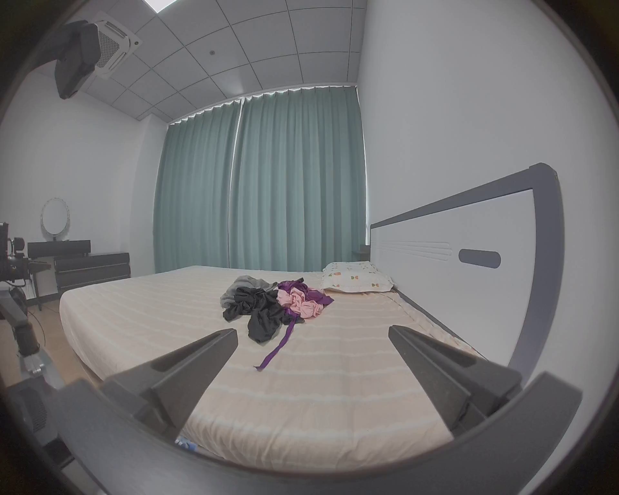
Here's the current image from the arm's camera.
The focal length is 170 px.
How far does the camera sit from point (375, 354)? Approx. 39.1 centimeters
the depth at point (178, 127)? Approx. 208.6 centimeters
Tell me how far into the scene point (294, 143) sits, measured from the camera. Approx. 189.2 centimeters
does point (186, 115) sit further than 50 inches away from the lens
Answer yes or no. Yes
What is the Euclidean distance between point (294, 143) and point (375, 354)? Approx. 222.0 centimeters
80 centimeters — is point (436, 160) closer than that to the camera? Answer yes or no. Yes
